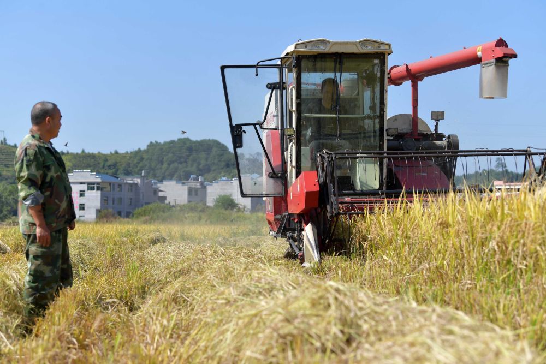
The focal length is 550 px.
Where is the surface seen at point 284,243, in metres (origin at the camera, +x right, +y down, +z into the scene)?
(0.23, 1.18, 10.62)

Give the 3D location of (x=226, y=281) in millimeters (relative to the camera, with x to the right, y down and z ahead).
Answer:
(-331, 718, 3959)

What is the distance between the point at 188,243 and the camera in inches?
403

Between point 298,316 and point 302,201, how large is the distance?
3.51 metres

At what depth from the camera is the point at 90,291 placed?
468 cm

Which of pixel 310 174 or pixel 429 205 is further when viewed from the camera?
pixel 310 174

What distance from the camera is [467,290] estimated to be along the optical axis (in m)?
3.80

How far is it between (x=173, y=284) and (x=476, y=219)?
2446mm

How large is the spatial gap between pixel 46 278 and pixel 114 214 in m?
64.9

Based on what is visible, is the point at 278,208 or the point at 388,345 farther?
the point at 278,208

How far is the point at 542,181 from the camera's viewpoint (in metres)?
6.26

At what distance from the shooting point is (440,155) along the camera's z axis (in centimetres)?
623

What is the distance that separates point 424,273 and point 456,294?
25.9 inches

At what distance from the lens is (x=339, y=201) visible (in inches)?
237

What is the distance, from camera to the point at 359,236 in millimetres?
5766

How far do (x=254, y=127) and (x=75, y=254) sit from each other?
10.5ft

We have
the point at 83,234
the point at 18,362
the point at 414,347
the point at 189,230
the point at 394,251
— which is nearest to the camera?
the point at 414,347

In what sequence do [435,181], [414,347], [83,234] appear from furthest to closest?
[83,234] → [435,181] → [414,347]

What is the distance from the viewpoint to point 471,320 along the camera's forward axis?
243cm

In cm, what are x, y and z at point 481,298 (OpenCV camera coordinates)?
(127, 71, 335)

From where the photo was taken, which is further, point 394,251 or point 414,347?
point 394,251

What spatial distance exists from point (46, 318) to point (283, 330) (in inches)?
85.3

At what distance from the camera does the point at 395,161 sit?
777 cm
